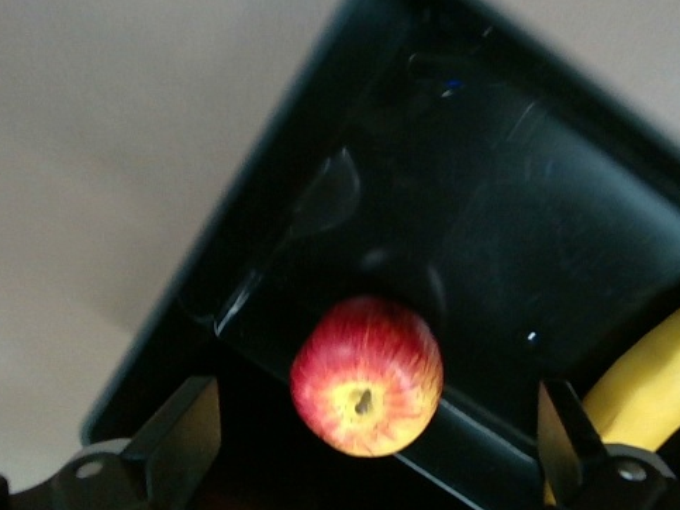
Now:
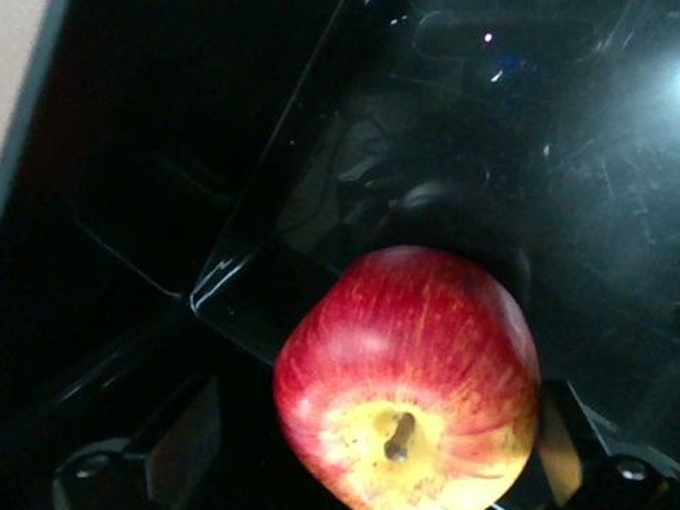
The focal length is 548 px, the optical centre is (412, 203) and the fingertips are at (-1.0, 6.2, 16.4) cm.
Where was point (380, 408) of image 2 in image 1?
[351, 388]
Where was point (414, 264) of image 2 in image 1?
[364, 308]
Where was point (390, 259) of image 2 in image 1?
[349, 305]
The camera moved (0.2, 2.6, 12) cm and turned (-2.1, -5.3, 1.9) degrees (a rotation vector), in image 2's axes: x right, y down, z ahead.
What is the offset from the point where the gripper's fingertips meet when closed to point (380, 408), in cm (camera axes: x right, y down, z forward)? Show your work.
Match in image 1: (351, 388)
Lens distortion: small
Corrected for the turn = (351, 388) rotated by (2.1, 5.3, -1.9) degrees = (408, 366)
Parallax in y = 366 - 408 = -42 px
Pixels from centre = 366 - 203 = 163 px
Depth = (focal length × move down - pixels from centre × move ahead) / parallax = (548 × 2.6 - 163 × 12) / (-42) = (1424.8 - 1956) / (-42) = -531.2 / (-42) = 12.6 cm
Right of the camera = (x - centre x) × depth / focal length = (380 - 412) × 12.6 / 548 = -0.7 cm
Down from the camera = (y - centre y) × depth / focal length = (408 - 203) × 12.6 / 548 = 4.7 cm
From the fingertips = (right, down, depth) - fingertips = (-0.7, 4.7, 12.6) - (-1.0, 6.2, 16.4) = (0.3, -1.5, -3.8) cm
Between the fingers? maybe
